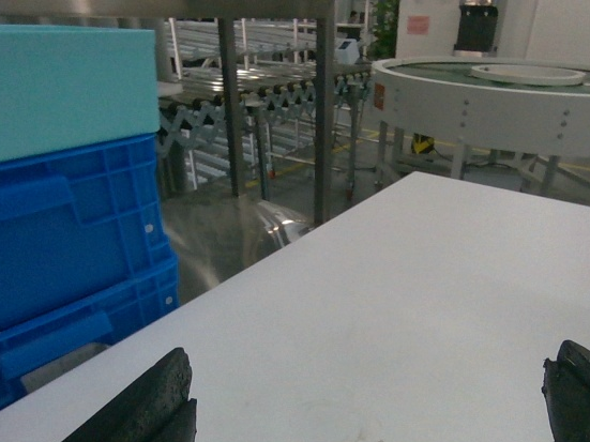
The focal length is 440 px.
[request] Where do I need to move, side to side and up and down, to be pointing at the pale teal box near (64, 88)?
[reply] left: 254 mm, then up: 10 mm
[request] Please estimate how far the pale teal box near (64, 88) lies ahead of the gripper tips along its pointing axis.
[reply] 351 mm
